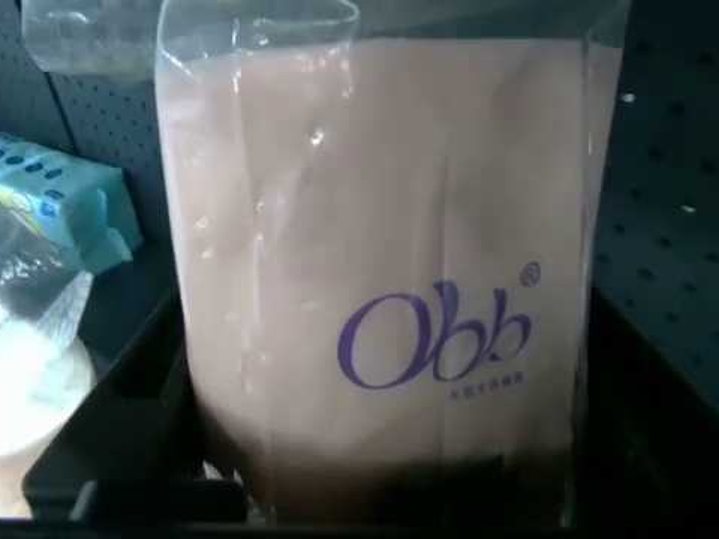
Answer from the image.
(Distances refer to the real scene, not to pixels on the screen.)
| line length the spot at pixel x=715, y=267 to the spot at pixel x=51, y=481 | 34.5 cm |
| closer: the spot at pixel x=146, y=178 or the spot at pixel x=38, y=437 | The spot at pixel x=38, y=437 |
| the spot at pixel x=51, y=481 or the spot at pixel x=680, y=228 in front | The spot at pixel x=51, y=481 |
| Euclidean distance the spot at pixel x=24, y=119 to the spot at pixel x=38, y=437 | 55.9 cm |
